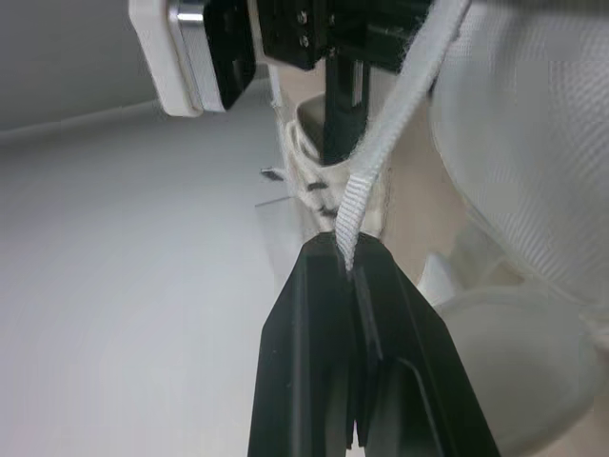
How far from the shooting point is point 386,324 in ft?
0.20

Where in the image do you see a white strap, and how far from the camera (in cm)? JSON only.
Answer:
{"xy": [361, 204], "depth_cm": 7.8}

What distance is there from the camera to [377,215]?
14.44 inches

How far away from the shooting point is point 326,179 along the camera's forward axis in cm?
32.9

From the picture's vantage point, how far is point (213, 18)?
0.13 m

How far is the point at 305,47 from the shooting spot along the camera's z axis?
16.5cm

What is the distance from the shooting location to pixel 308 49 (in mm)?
166

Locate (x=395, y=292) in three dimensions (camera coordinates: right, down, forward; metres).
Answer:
(0.016, 0.011, 0.067)

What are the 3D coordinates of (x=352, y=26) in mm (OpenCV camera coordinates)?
(19, -88, 163)

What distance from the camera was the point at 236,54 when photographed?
0.15m

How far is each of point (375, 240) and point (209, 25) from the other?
0.10m

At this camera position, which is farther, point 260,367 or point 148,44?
point 148,44

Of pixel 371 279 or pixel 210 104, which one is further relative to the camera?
pixel 210 104

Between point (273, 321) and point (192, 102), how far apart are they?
0.374ft

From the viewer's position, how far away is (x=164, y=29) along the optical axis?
0.12 meters
